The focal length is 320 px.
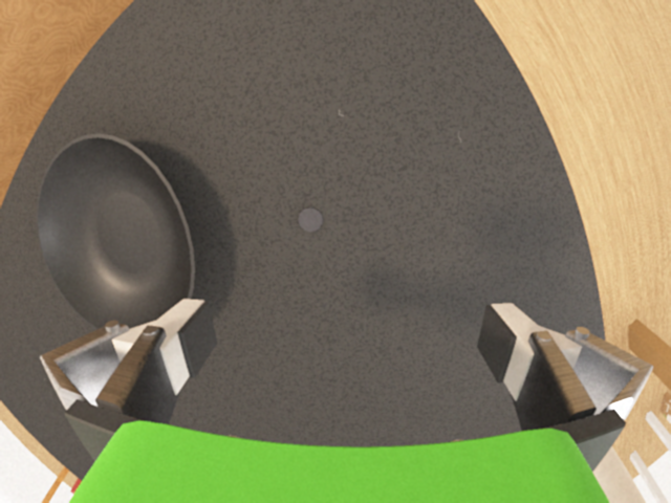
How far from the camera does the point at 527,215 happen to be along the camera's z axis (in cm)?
23.9

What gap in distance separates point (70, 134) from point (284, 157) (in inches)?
8.89

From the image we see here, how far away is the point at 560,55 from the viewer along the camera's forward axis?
2.334 feet

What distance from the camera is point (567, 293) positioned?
0.264 meters

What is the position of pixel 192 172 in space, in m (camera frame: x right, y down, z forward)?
(-0.116, -0.064, 0.236)

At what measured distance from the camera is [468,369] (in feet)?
0.969

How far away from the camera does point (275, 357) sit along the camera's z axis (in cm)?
29.5

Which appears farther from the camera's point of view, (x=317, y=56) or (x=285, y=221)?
(x=285, y=221)

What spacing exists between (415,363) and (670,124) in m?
1.547

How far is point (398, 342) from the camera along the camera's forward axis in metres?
0.284

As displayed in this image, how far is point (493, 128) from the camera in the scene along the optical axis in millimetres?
216

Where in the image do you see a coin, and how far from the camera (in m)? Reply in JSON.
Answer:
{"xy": [310, 219], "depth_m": 0.245}

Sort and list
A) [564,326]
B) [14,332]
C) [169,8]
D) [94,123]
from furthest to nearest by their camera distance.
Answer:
[14,332] → [564,326] → [94,123] → [169,8]

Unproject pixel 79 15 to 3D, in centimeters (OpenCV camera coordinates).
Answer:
(-43.2, -39.8, 30.4)

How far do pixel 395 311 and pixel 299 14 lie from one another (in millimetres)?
257

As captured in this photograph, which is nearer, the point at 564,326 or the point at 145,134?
the point at 145,134

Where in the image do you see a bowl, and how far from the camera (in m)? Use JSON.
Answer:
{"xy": [113, 233], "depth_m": 0.251}

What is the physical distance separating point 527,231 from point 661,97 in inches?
54.64

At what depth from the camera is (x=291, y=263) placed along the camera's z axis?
0.853 feet
